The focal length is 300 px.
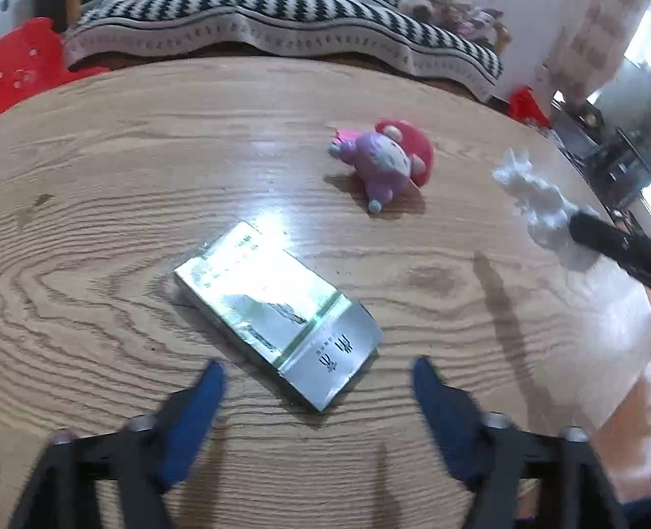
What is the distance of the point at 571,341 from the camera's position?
20.2 centimetres

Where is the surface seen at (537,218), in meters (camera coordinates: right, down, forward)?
(0.141, -0.033, 0.164)

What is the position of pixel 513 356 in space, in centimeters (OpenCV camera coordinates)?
(13.5, 6.3, 17.9)

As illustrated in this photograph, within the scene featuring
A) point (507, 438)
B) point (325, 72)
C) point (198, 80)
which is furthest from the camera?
point (325, 72)

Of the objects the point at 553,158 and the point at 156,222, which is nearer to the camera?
the point at 156,222

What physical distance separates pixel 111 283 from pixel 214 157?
0.126 metres

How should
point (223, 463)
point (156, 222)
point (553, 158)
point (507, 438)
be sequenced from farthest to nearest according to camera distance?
point (553, 158), point (156, 222), point (223, 463), point (507, 438)

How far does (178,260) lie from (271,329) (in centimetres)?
7.3

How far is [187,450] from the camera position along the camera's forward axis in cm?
6.7

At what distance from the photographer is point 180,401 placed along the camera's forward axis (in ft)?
0.265

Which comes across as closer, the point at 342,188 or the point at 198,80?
the point at 342,188

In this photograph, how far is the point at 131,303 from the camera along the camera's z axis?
0.142 metres

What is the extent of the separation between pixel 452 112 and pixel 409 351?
38.6cm

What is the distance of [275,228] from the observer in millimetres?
192

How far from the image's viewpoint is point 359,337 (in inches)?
5.94

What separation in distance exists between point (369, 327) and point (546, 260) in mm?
227

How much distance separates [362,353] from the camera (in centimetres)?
14.7

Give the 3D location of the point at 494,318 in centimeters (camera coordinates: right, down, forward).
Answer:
(12.3, 3.7, 19.4)

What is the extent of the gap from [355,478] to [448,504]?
6.1cm

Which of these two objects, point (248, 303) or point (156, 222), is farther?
point (156, 222)

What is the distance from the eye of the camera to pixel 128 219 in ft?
0.561

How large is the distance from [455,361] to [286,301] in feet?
0.357

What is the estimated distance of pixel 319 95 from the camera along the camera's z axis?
1.023 feet
